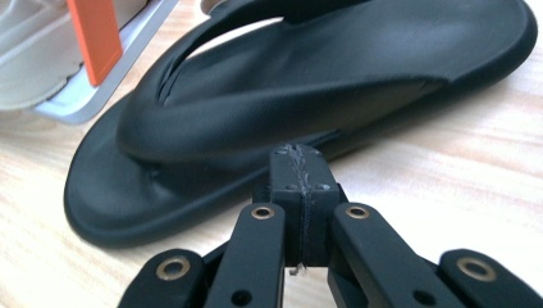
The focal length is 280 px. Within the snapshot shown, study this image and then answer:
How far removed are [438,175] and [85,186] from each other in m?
0.195

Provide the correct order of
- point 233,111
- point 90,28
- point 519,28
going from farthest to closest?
point 90,28, point 519,28, point 233,111

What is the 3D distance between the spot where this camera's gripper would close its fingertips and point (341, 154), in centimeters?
5.8

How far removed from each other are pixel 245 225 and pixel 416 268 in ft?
0.124

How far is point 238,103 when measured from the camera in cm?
11.5

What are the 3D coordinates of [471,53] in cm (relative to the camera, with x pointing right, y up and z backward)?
(10.4, 5.2, -14.2)

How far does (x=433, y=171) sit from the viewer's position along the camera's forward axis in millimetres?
145

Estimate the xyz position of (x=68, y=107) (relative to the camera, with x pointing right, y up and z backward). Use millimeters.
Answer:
(-157, 37, -215)

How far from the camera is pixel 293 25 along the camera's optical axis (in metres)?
0.184

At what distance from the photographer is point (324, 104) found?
0.116m

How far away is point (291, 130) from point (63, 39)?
0.217 m

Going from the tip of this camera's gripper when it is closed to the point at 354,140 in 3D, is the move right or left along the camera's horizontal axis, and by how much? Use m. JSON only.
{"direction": "right", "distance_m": 0.035}

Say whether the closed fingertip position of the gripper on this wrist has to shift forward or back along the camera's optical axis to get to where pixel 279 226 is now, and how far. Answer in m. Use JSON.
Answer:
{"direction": "back", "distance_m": 0.045}

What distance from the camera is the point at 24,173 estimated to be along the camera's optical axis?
0.691 ft

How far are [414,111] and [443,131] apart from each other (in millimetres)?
28

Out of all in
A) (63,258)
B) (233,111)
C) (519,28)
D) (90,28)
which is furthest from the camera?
(90,28)

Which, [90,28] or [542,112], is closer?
[542,112]

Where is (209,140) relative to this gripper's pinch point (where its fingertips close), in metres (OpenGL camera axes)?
(-0.035, 0.014, -0.007)

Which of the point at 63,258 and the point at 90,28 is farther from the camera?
the point at 90,28

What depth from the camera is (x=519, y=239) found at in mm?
124

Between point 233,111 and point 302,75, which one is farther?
point 302,75

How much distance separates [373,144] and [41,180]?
23.3 centimetres

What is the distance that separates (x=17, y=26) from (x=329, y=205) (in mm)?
249

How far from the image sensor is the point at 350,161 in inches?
6.21

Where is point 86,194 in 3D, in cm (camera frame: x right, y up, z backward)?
(-10.5, -2.3, -15.7)

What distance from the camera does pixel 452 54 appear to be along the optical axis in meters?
0.145

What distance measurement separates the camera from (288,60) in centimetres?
17.4
